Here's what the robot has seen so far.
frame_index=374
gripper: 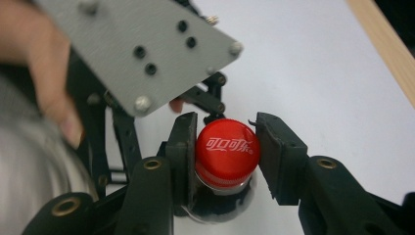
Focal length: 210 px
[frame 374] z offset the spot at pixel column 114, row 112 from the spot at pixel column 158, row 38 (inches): 1.4
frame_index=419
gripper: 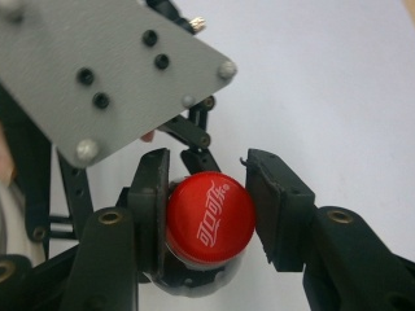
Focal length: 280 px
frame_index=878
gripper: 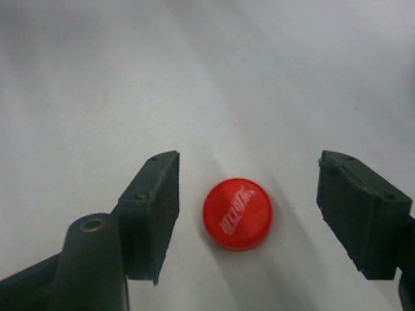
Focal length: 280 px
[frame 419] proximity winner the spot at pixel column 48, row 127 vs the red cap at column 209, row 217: spot at pixel column 48, row 127
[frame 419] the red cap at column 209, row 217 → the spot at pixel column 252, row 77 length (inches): 11.0
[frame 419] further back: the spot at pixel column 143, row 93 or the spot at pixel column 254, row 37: spot at pixel column 254, row 37
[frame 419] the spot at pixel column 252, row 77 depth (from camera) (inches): 13.9
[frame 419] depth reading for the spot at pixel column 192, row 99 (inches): 2.8
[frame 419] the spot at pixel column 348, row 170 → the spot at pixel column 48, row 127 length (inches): 13.1
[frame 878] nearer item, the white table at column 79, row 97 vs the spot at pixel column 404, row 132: spot at pixel column 404, row 132
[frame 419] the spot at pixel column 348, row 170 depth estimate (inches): 13.0
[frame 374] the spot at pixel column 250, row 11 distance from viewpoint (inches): 16.5
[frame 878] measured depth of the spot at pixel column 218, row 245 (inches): 4.7
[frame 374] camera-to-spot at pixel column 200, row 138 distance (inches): 4.2
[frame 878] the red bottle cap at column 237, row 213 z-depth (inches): 4.5
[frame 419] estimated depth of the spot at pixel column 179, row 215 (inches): 4.1
